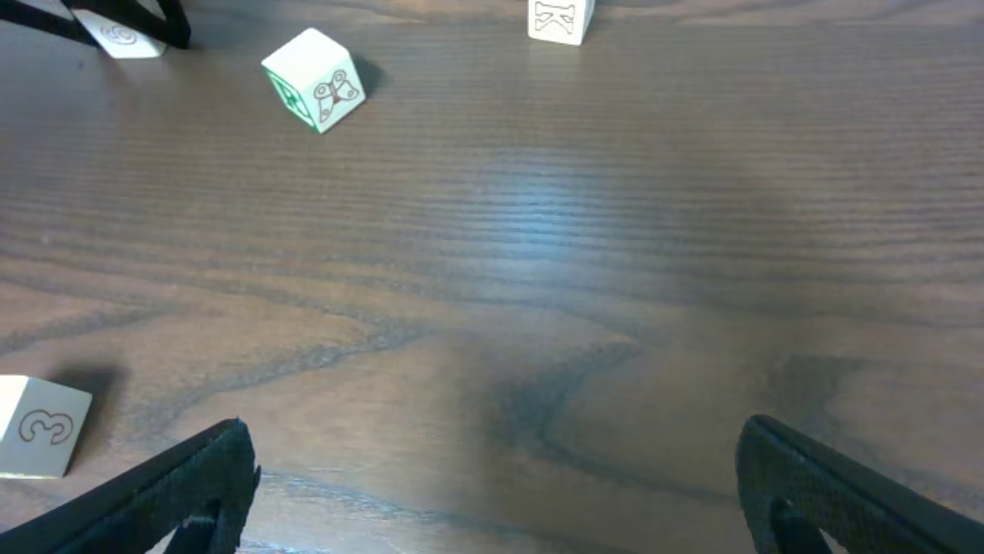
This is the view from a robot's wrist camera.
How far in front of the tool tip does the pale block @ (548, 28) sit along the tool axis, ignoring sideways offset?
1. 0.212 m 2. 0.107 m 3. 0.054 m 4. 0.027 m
1
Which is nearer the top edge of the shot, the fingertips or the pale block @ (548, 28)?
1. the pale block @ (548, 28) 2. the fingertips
1
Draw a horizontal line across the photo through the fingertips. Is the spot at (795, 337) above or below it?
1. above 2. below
1
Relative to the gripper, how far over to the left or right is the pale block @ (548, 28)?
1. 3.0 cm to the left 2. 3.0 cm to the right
2
